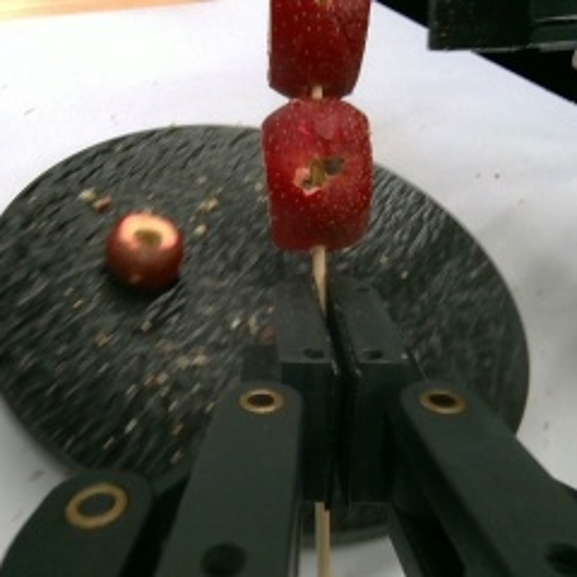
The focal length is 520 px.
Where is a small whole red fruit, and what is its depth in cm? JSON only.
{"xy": [145, 251], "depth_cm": 19.3}
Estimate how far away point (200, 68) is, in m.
0.36
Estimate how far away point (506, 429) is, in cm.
6.5
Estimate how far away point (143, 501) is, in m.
0.06
